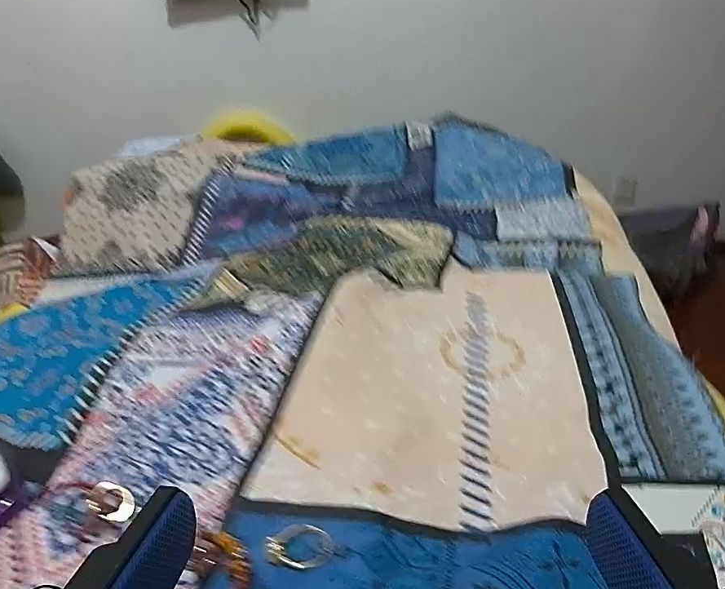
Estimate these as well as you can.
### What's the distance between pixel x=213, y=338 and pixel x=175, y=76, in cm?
approximately 131.2 centimetres

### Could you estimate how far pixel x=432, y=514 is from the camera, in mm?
approximately 193 millimetres

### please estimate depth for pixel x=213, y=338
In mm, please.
approximately 358 millimetres

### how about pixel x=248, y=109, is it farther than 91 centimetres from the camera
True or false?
true

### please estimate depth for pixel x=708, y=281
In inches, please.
approximately 60.3 inches

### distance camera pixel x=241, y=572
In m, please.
approximately 0.166 metres

